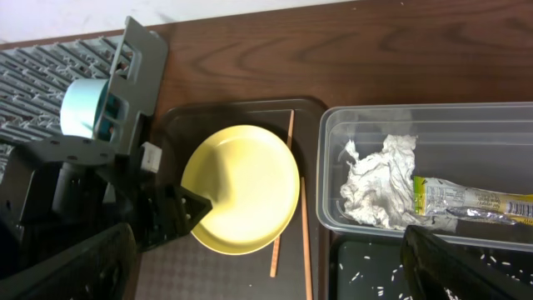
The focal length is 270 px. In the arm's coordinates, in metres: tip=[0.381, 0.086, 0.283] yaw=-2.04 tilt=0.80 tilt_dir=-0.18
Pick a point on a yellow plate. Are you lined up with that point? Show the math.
Yellow plate: at (241, 170)
Going straight down, the gripper lands at: (325, 244)
Offset right in the image ~ -0.119 m
Offset up in the image ~ 0.106 m
Image right, in the arm's axes = (cos(yaw), sin(yaw)) = (cos(-2.04), sin(-2.04)) = (-0.452, -0.892)
Image up, in the arm's axes = (-sin(yaw), cos(yaw)) = (0.892, -0.452)
Move = offset right * image right + offset up * image up = -0.119 * (-0.452, -0.892) + 0.106 * (0.892, -0.452) = (0.148, 0.058) m
Goal = tip + move = (0.381, 0.086) + (0.148, 0.058) = (0.529, 0.144) m
Length of the move = sqrt(0.148**2 + 0.058**2) = 0.159 m
Lined up (within 0.02 m)? 0.159 >= 0.02, so no
